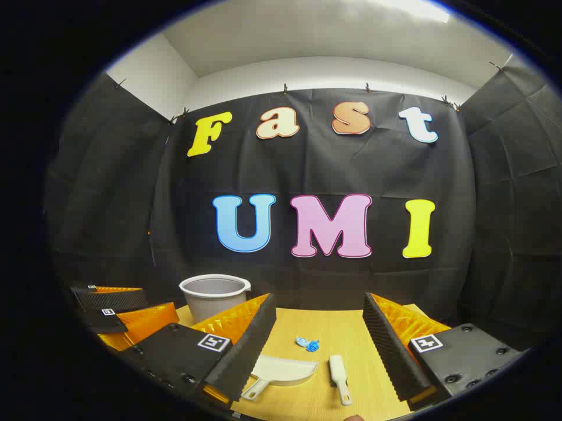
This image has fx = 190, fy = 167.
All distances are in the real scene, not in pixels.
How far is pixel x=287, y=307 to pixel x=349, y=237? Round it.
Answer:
About 49 centimeters.
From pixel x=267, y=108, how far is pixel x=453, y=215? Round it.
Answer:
About 118 centimeters.
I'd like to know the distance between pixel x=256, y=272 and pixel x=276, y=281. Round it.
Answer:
About 10 centimeters.
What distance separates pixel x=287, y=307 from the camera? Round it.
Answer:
About 80 centimeters.
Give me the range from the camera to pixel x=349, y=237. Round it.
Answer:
About 75 centimeters.
